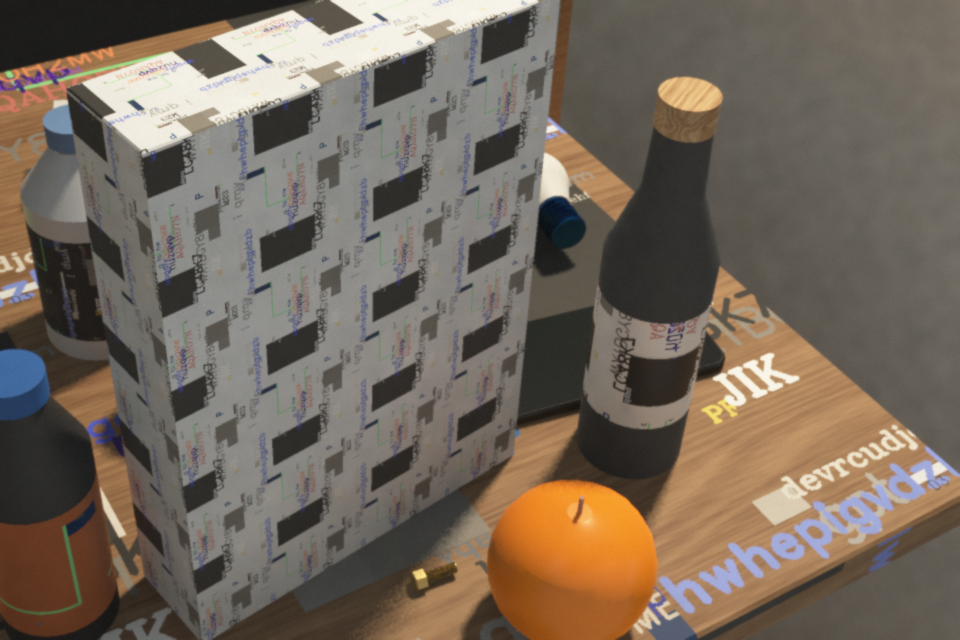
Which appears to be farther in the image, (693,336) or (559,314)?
(559,314)

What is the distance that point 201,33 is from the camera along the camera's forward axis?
3.672ft

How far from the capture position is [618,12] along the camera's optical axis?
1.291 meters

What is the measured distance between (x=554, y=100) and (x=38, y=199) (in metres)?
1.839

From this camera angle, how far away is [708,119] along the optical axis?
25.21 inches

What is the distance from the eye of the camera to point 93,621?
2.181 feet

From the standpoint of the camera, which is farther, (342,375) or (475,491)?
(475,491)

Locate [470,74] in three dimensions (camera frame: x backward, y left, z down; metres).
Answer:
(-0.584, 0.004, -0.103)

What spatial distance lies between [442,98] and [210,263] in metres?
0.121

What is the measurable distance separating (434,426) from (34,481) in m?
0.205

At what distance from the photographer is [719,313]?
0.888 metres

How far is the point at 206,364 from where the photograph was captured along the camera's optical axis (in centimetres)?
56.9

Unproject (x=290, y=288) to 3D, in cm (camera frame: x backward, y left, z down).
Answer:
(-57.9, 7.9, -1.3)

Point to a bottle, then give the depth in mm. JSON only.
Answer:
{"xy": [654, 295], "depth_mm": 688}

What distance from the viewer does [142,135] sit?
49.6 centimetres

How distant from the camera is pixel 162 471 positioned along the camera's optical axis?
61.4 centimetres

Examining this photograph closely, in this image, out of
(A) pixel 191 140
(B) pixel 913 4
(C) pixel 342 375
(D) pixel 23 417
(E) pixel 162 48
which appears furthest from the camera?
(E) pixel 162 48

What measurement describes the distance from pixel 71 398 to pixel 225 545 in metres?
0.202
